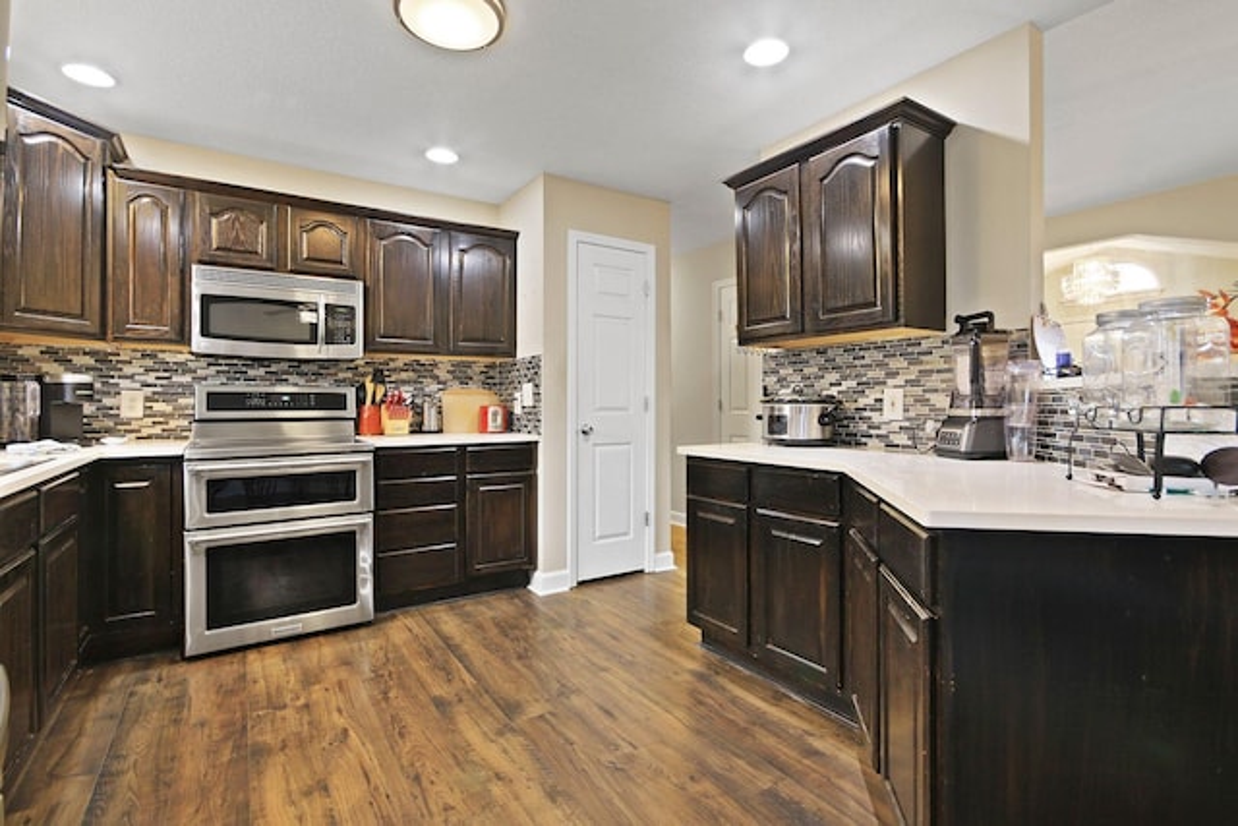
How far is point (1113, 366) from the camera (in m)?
1.60
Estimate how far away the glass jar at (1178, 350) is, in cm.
142.3
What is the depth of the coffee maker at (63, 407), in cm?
273.0
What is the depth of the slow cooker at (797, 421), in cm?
268.6
